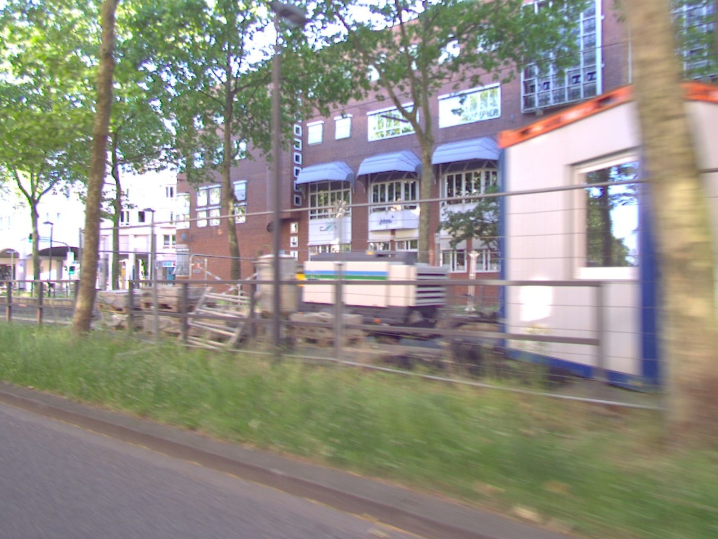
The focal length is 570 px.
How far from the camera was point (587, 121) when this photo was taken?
5746 mm

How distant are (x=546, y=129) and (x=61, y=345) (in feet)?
23.8

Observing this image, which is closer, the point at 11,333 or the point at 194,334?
the point at 194,334

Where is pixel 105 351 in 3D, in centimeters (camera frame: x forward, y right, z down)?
(798, -351, 110)

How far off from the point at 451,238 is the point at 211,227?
913 inches

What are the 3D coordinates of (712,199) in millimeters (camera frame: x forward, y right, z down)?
(3827, 2422, -465)

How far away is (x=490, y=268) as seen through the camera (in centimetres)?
3229

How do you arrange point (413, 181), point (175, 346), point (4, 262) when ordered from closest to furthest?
1. point (175, 346)
2. point (413, 181)
3. point (4, 262)

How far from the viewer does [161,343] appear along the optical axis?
838 centimetres

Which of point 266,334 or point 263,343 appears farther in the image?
point 266,334

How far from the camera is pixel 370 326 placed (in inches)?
249

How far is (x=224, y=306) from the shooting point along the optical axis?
8.54 m

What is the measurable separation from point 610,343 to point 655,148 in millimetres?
1659

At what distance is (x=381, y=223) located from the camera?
36.2 m

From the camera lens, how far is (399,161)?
34493mm

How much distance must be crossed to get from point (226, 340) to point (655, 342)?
553cm

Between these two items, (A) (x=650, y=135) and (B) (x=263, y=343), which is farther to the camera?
(B) (x=263, y=343)

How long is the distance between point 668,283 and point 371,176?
1373 inches

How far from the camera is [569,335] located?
495 centimetres

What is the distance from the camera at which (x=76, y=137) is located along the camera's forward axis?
10.6 m

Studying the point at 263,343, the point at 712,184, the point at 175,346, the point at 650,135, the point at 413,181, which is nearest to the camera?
the point at 712,184

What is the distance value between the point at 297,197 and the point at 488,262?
14.9 metres

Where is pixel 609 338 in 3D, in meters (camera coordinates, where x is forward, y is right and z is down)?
(5.39, 2.41, 0.64)
